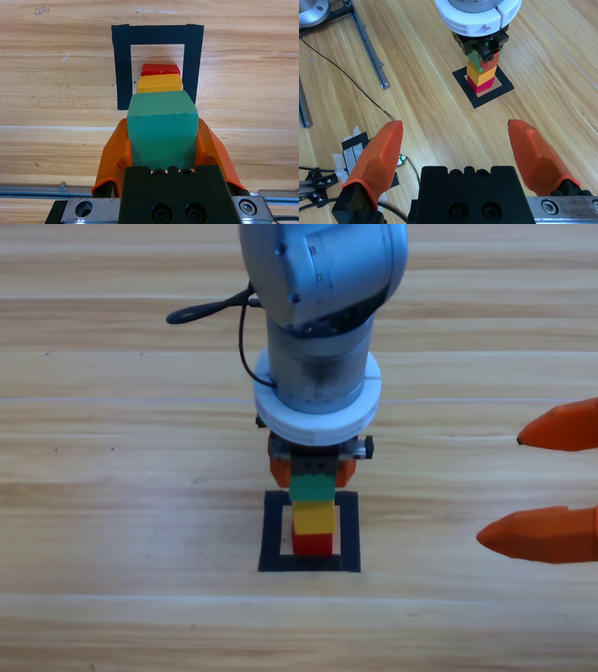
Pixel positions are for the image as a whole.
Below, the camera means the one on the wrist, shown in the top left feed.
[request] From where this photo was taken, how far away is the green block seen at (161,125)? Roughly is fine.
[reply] 11 cm
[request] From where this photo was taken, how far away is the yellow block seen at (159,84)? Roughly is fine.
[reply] 16 cm
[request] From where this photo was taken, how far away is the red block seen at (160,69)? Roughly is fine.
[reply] 19 cm
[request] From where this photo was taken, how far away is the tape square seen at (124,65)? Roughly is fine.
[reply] 22 cm
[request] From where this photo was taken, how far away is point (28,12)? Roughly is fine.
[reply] 20 cm
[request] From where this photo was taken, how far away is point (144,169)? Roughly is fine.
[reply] 8 cm
